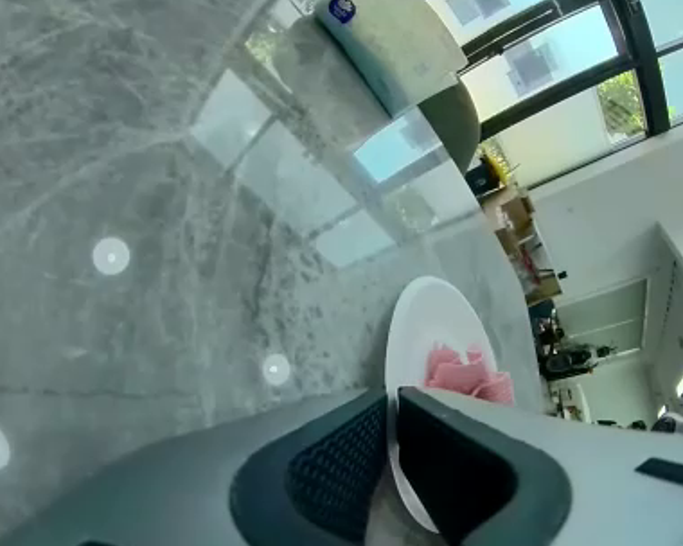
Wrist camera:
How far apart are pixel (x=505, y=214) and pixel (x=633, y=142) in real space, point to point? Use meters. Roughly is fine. 2.0 metres.
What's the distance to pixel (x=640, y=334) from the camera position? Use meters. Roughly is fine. 3.7 metres.
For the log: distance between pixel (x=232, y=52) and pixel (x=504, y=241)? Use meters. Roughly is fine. 2.9 metres.
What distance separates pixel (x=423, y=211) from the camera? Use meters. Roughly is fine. 0.2 metres.
